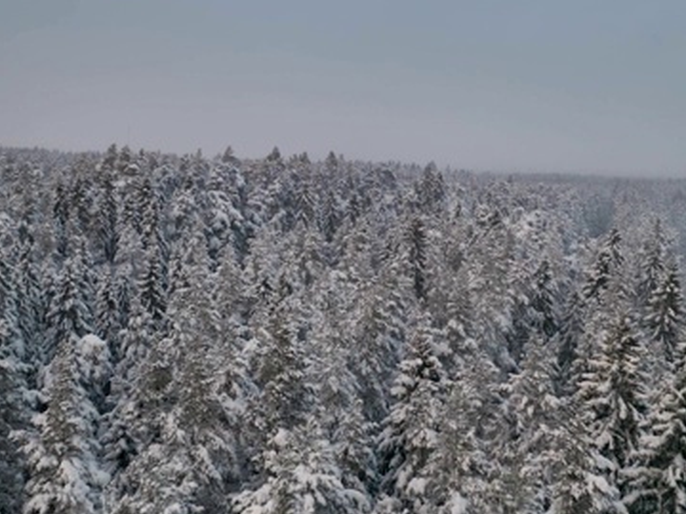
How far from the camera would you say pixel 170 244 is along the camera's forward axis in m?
65.8

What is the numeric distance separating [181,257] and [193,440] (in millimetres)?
25397

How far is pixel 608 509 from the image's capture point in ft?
72.4

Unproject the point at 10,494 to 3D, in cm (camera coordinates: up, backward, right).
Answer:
(-911, -2868, -1274)

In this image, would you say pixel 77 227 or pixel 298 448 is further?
pixel 77 227

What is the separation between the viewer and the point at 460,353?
36.1 metres

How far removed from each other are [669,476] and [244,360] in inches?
629

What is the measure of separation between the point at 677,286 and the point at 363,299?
70.2 feet

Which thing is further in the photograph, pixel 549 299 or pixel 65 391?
pixel 549 299

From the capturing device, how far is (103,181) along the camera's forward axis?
237 feet

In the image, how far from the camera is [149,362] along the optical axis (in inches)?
1198

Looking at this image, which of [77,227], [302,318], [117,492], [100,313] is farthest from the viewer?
[77,227]

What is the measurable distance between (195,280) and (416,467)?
1805 centimetres

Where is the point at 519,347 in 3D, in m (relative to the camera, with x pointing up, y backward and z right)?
(-6.16, -48.39, 12.03)

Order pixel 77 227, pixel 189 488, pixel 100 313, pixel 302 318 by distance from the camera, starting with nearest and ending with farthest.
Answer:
pixel 189 488
pixel 302 318
pixel 100 313
pixel 77 227

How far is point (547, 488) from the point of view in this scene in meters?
22.7

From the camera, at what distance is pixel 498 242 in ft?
171

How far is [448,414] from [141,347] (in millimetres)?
21201

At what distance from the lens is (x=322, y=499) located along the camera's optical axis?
821 inches

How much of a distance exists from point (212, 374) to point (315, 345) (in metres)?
5.64

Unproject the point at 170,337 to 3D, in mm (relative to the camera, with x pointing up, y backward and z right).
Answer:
(-3618, -32790, -7687)

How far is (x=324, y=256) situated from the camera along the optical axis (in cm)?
6843

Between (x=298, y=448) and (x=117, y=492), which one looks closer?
(x=298, y=448)
